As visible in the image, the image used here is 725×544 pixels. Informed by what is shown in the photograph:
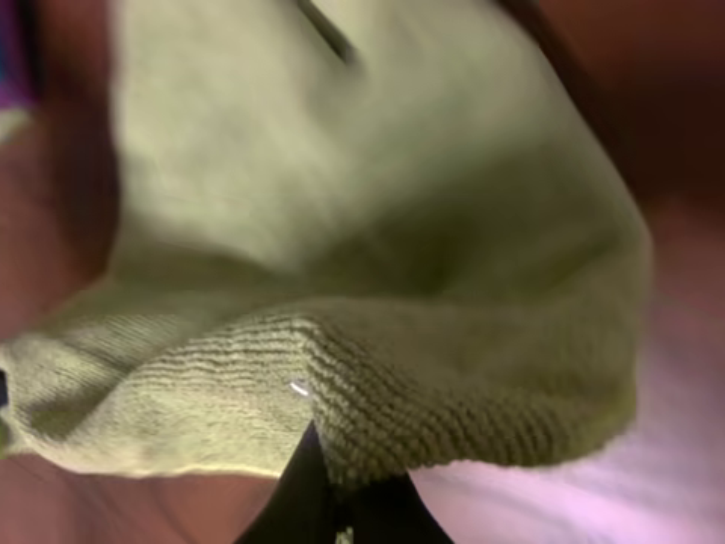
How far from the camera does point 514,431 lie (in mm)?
89

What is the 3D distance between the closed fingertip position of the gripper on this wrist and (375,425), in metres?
0.02

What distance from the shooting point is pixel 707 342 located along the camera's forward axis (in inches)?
5.16

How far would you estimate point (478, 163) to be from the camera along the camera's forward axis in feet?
0.52

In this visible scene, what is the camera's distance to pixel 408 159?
0.17 meters

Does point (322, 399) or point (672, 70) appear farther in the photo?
point (672, 70)

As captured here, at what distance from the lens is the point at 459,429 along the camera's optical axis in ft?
0.27

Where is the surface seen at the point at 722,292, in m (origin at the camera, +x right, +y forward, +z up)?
(0.092, 0.128, -0.005)

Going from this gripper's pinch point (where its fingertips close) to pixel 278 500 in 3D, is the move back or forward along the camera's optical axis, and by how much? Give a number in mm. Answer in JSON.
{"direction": "back", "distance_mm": 33}

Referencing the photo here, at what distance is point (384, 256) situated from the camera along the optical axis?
181 mm

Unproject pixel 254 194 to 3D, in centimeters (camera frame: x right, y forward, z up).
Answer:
(-4.9, 22.0, 3.5)

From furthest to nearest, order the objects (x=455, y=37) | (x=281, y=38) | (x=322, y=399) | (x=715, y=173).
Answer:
(x=281, y=38) → (x=455, y=37) → (x=715, y=173) → (x=322, y=399)

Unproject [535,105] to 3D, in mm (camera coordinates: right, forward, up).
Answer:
(51, 146, 49)

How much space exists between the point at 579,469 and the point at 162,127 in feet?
0.81

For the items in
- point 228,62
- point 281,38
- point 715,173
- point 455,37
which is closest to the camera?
point 715,173

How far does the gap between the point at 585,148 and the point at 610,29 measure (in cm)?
3.2

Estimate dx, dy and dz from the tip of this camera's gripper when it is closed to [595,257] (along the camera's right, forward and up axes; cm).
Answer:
(7.0, 4.5, 3.8)

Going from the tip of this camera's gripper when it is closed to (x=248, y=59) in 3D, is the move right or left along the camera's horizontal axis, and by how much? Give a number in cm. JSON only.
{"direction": "left", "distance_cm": 4.6}

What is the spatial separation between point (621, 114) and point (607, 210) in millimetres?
27

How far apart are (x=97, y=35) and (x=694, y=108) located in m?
0.33

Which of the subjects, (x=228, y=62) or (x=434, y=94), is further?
(x=228, y=62)

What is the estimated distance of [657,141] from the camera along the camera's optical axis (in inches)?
5.21

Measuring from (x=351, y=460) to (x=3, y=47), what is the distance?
419 mm

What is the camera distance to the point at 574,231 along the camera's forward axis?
0.471 feet

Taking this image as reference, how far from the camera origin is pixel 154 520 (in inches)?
12.80

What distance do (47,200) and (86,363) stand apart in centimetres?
22.4
